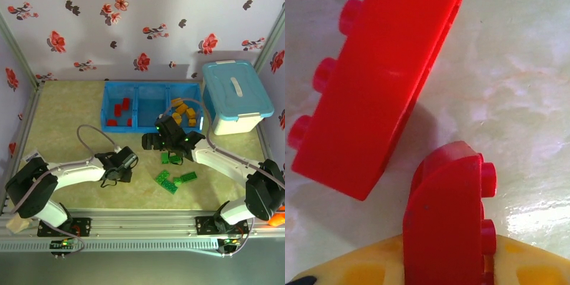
**Given the point at [326, 189] and the red lego at [446, 218], return the one closer to the camera.
a: the red lego at [446, 218] b: the point at [326, 189]**
a

**I'd like the distance from the camera to the point at [565, 38].
a: 10cm b: 41cm c: 20cm**
a

**Which one is closer to the lens, the point at [481, 23] or the point at [357, 30], in this image?
a: the point at [357, 30] b: the point at [481, 23]**
a

**Please report the distance between the lens and the point at [306, 95].
a: 16cm b: 10cm c: 27cm d: 45cm**
b

**Out of the point at [559, 86] and the point at [485, 246], which is closer in?
a: the point at [485, 246] b: the point at [559, 86]**
a

